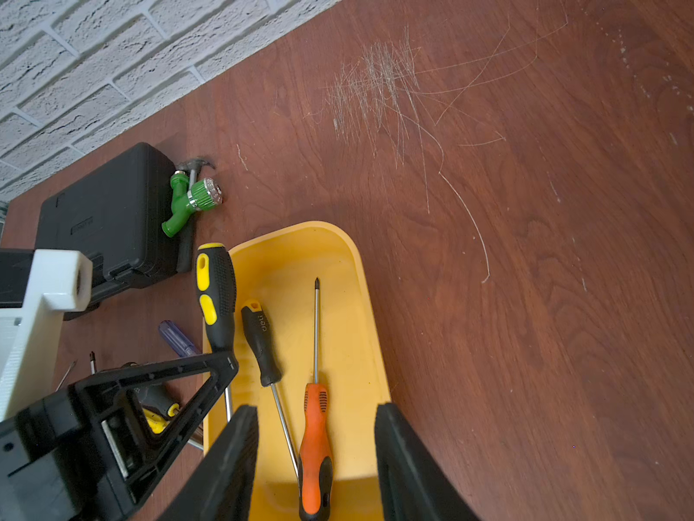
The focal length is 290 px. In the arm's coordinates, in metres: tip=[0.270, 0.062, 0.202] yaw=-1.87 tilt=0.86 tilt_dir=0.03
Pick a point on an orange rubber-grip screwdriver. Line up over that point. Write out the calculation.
Orange rubber-grip screwdriver: pixel (316, 454)
Going straight down, the gripper lands at: (384, 391)
Error right in the picture ≈ -0.070 m
Error up in the picture ≈ -0.054 m
Picture right, in the arm's axes = (cos(yaw), sin(yaw)) = (cos(-1.87), sin(-1.87)) = (-0.295, -0.956)
Picture up, in the arm's axes = (-sin(yaw), cos(yaw)) = (0.956, -0.295)
Move = error right × picture right + error up × picture up = -0.070 × (-0.295, -0.956) + (-0.054) × (0.956, -0.295) = (-0.031, 0.083) m
Goal = tip + move = (0.270, 0.062) + (-0.031, 0.083) = (0.239, 0.145) m
Length of the move = √((-0.031)² + 0.083²) = 0.089 m
Already lined up (within 0.02 m)? 0.089 ≥ 0.02, so no
